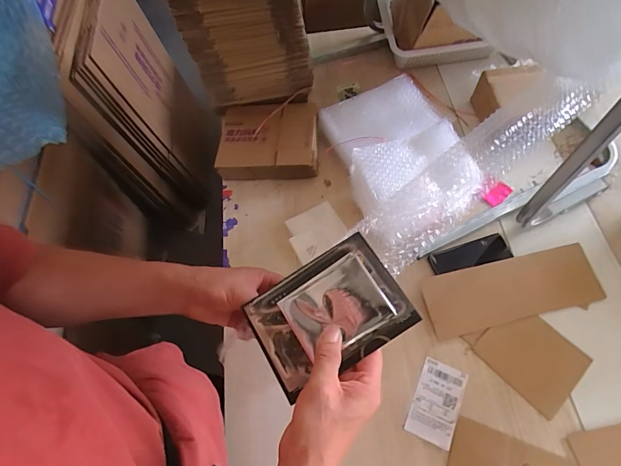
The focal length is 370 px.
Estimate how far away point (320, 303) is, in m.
0.374
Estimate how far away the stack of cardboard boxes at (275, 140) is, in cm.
88.5
